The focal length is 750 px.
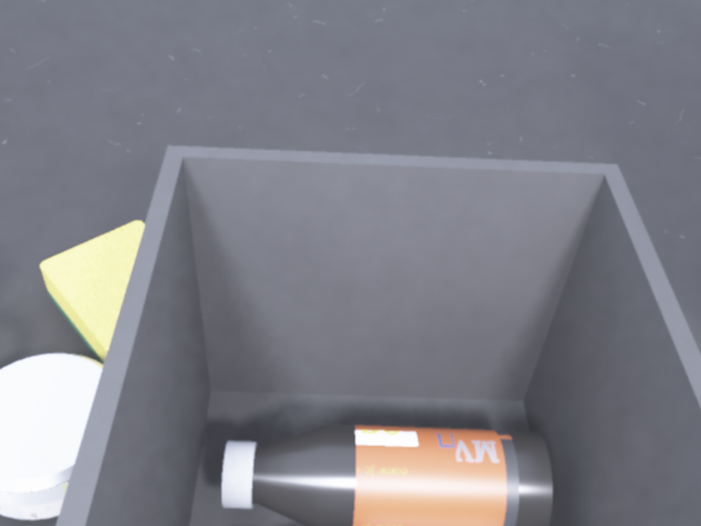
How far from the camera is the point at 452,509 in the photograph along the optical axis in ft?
1.086

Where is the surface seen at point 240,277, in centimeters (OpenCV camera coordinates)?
(-5.5, 0.7, 37.5)

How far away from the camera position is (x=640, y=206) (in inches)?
23.39

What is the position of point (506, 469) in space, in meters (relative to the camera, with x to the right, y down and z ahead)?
(0.069, 0.092, 0.335)

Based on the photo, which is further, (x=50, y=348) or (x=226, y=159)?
(x=50, y=348)

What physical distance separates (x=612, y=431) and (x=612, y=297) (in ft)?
0.181

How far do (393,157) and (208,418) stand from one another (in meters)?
0.192

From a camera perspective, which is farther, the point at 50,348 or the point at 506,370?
the point at 50,348

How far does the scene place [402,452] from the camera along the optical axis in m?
0.336

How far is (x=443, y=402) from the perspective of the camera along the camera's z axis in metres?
0.443

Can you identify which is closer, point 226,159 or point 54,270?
point 226,159

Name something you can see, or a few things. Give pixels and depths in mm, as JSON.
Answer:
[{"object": "can", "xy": [26, 433], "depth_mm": 375}, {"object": "bottle", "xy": [398, 481], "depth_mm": 330}]

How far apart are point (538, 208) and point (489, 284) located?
52mm

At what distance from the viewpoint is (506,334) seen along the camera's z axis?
40.5 cm

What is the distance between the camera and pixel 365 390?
440 mm

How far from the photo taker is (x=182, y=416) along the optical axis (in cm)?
34.7

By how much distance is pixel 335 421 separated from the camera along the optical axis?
0.429m

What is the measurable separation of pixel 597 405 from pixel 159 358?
18.8cm
